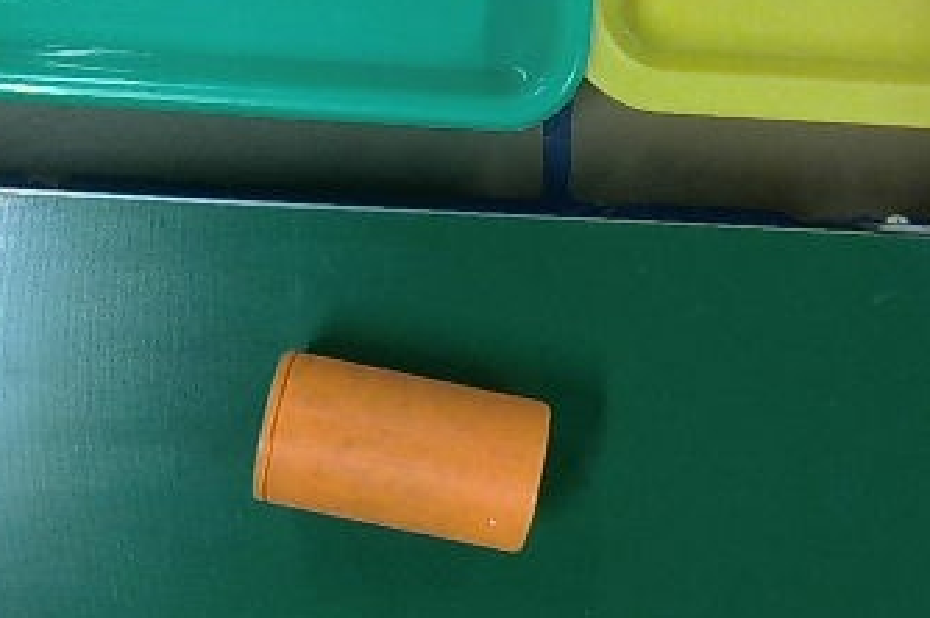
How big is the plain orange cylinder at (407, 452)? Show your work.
Physical size ≈ 8.1 cm
Endpoints: (263, 423), (538, 479)
Size in pixels = √((538 − 263)² + (479 − 423)²) = 281 px
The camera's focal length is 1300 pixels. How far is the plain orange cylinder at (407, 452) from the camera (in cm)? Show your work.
Distance = focal length × physical size ÷ size in pixels = 1300 × 8.1 ÷ 281 = 37.5 cm
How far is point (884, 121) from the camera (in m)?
0.434
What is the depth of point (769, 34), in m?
0.457
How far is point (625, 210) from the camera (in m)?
0.464
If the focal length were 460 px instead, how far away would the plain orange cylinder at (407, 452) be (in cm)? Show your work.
Distance = focal length × physical size ÷ size in pixels = 460 × 8.1 ÷ 281 = 13.3 cm
